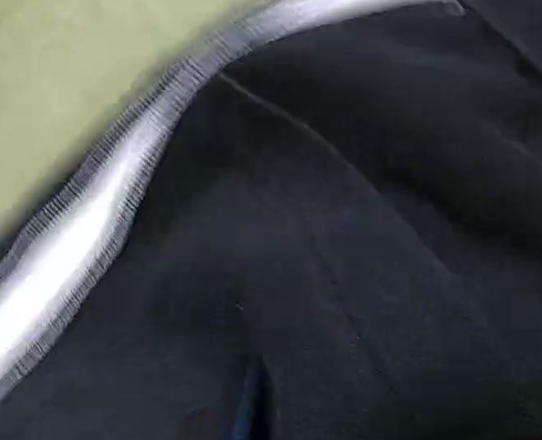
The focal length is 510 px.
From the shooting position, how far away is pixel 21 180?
369 mm

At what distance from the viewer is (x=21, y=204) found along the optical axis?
0.347 meters

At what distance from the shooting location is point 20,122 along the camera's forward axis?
17.34 inches

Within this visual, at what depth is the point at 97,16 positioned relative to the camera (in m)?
0.506
